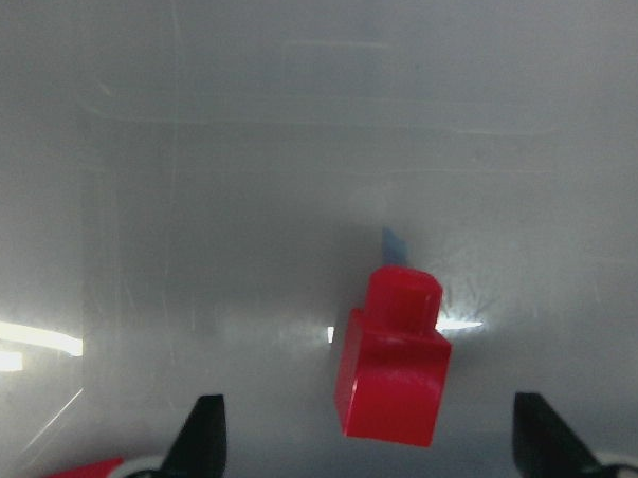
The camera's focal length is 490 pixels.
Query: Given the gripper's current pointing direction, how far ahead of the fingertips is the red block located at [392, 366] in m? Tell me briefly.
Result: Still 0.006 m.
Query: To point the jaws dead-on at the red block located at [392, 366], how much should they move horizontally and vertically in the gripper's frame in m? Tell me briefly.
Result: 0.007 m to the right and 0.010 m up, roughly.
